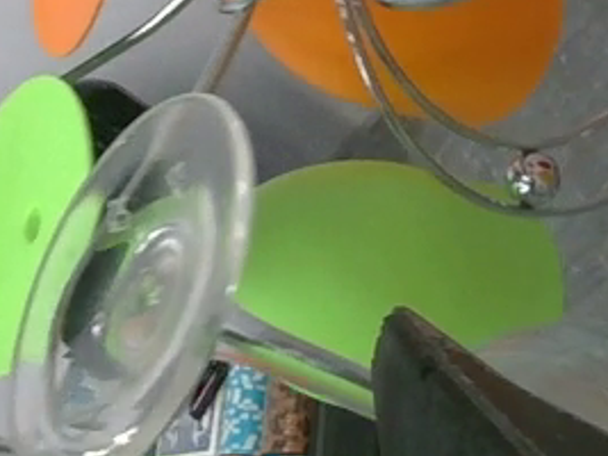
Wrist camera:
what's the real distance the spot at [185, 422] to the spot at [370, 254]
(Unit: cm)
49.6 cm
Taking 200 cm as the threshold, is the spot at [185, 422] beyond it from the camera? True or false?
False
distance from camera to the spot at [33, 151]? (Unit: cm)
23.8 cm
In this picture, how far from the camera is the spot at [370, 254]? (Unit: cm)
27.8 cm
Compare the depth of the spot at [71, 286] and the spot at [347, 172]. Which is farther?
The spot at [347, 172]
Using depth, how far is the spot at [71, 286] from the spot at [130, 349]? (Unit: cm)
2.5 cm
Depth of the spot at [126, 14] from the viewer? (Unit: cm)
68.3 cm
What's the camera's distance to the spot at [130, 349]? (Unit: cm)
16.1 cm
